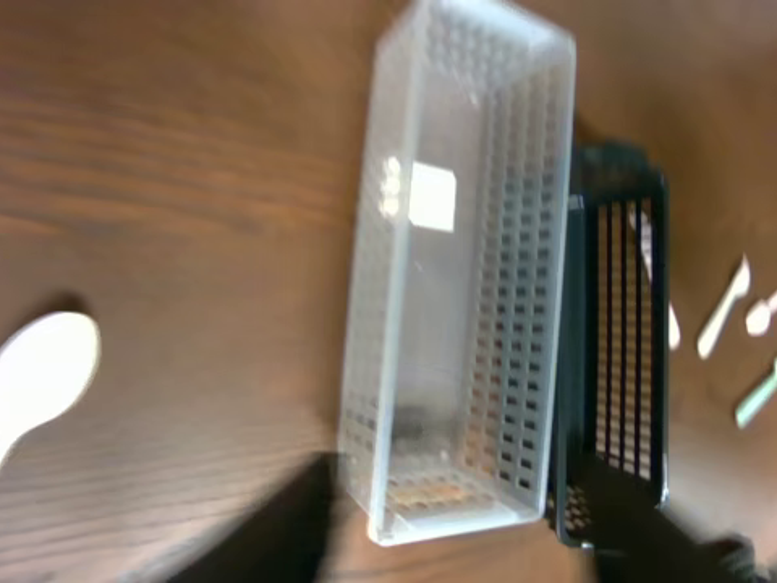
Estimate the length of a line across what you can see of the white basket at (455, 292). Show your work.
Actual size ≈ 14.4 cm
Edges: (354, 266), (560, 281)
Size in pixels = √((560 - 354)² + (281 - 266)²) = 207 px
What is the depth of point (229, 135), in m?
0.329
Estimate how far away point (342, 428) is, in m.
0.367
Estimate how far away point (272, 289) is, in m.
0.344
